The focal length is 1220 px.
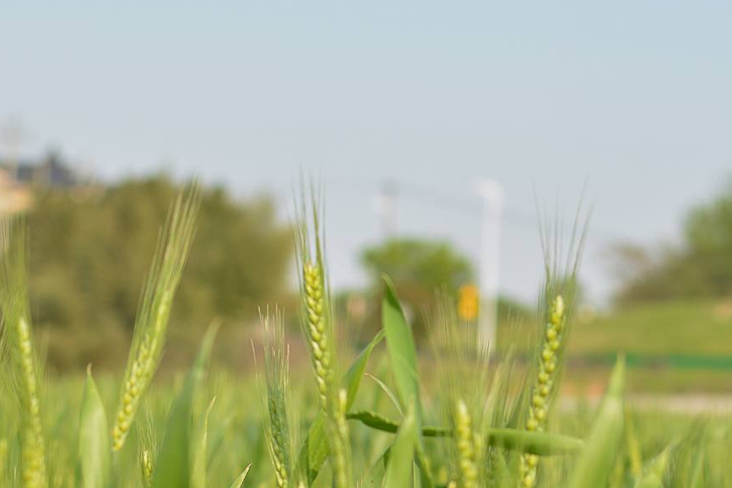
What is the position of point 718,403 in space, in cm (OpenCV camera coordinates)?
(194, 89, 678)

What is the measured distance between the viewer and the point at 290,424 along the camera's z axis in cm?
114

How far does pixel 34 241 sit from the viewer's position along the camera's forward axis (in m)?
18.7

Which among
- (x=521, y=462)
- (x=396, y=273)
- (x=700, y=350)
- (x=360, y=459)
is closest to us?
(x=521, y=462)

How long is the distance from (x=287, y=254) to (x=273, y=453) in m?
21.8

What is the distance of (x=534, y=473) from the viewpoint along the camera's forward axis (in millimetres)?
1080

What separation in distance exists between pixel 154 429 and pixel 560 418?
5.32ft

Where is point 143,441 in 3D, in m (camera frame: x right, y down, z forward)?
(-0.22, 0.20, 1.20)

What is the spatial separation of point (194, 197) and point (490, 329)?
14.1 inches

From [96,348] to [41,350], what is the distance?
58.3ft

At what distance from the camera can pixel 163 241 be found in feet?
4.44

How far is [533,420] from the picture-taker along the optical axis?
1128mm

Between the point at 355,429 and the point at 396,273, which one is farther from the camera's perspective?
the point at 396,273

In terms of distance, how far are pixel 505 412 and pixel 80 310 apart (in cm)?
1815

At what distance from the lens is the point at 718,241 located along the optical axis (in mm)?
62110

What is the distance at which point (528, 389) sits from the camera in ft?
3.79

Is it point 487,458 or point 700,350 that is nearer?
point 487,458

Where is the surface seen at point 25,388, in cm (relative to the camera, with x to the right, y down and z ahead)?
(-26, 11, 91)

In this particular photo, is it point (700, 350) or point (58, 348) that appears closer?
point (58, 348)

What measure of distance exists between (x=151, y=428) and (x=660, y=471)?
0.49m

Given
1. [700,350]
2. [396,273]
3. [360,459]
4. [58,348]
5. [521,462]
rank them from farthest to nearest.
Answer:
[396,273] → [700,350] → [58,348] → [360,459] → [521,462]

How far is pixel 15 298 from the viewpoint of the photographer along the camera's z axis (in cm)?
101

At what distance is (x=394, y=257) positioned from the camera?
6605 cm
